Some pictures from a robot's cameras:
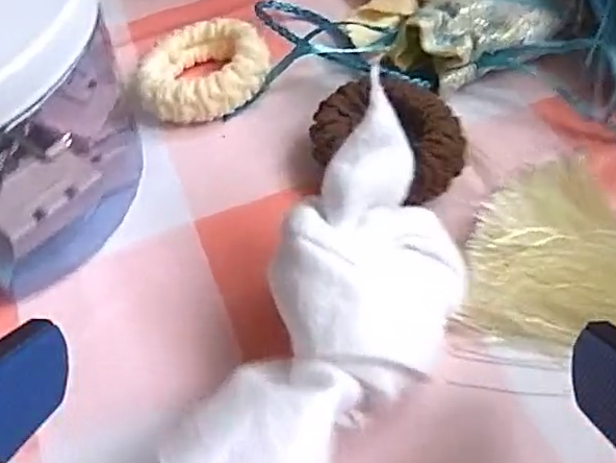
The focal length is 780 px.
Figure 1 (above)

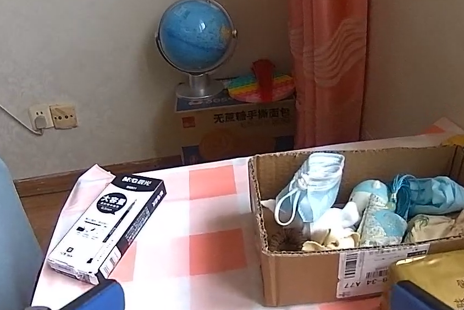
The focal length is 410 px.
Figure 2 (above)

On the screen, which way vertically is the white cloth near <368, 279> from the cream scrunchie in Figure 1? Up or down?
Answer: down
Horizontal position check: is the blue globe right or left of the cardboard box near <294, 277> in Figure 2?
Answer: left
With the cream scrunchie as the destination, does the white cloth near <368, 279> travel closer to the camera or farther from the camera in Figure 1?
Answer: farther
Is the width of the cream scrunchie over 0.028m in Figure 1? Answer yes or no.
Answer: yes
